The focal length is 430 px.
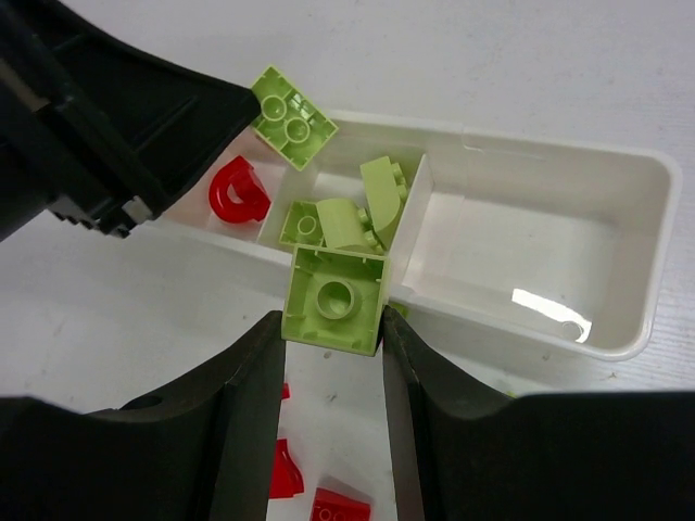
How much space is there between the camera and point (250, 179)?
0.311 metres

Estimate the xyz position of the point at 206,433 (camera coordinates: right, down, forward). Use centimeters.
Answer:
(-2.1, 2.6, 6.4)

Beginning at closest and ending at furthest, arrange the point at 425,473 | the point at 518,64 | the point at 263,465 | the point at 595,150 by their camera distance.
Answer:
the point at 425,473 → the point at 263,465 → the point at 595,150 → the point at 518,64

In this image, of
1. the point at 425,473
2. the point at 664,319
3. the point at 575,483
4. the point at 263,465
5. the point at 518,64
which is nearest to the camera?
the point at 575,483

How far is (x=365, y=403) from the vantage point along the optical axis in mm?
259

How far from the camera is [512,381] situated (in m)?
0.236

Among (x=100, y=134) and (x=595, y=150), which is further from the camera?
(x=595, y=150)

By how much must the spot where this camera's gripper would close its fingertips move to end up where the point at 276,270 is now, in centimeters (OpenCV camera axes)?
(-4.7, -1.4, 15.8)

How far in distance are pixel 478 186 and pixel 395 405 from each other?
0.195 m

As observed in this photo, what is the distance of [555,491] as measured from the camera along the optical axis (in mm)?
31

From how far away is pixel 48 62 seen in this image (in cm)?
13.0

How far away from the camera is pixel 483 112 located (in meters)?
0.291

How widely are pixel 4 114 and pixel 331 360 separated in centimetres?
20.4

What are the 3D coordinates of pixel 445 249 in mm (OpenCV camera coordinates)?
(60, -9, 268)

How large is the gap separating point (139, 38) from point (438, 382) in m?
0.512

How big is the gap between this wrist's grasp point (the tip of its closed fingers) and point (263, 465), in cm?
5.7

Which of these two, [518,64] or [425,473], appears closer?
[425,473]

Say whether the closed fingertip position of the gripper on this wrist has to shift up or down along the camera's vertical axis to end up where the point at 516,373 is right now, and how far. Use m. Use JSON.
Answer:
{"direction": "down", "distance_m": 0.042}

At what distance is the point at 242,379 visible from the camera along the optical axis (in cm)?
8.6

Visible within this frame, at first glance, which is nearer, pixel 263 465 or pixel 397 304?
pixel 263 465

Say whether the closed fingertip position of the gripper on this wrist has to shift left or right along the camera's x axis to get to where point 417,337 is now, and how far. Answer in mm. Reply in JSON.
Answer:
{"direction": "right", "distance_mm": 23}

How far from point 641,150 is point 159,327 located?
326 mm

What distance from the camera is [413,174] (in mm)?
275

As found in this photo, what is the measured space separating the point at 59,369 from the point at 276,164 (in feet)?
0.806

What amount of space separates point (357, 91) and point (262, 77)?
13.6 centimetres

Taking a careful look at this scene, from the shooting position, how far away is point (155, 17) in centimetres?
45.2

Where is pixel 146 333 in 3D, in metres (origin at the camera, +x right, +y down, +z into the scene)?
(-0.157, 0.054, 0.330)
